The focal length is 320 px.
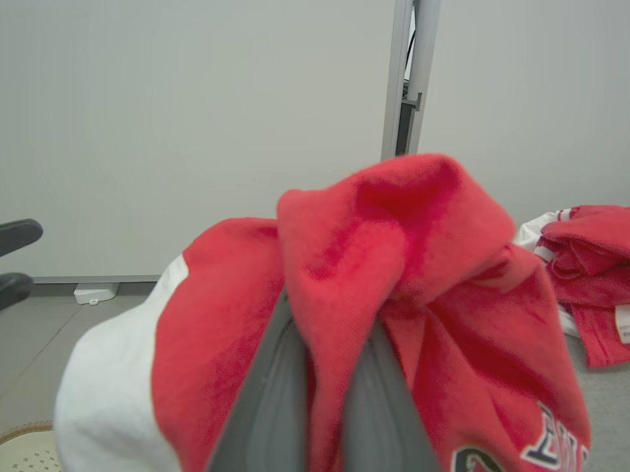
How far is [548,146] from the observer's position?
66.0cm

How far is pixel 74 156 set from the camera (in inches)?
25.97

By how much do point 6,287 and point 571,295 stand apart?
380mm

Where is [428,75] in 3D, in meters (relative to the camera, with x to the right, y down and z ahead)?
(0.213, -0.303, 0.593)

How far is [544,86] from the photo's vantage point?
0.597 meters

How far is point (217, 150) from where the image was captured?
661 millimetres

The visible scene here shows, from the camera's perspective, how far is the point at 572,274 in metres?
0.263

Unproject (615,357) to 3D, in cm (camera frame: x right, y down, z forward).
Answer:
(22.5, 9.1, 22.4)

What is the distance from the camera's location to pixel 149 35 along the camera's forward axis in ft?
1.821

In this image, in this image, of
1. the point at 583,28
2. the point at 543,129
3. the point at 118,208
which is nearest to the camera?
the point at 583,28

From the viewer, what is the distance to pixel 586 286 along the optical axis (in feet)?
0.820

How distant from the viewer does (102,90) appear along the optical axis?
1.960 ft

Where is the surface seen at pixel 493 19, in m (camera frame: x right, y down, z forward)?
(0.315, -0.383, 0.540)

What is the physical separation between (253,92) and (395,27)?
280mm

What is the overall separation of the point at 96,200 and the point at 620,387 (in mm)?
881

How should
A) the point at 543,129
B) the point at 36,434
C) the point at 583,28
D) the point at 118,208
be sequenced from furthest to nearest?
the point at 118,208 > the point at 543,129 > the point at 583,28 > the point at 36,434

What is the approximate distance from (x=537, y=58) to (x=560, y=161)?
235 mm

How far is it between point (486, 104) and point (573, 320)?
501 mm

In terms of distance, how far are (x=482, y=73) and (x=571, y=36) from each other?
0.170 meters

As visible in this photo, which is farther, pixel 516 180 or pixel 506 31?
pixel 516 180

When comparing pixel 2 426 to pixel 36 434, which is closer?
pixel 36 434

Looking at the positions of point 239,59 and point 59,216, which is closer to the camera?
point 239,59

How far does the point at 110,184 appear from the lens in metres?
0.692
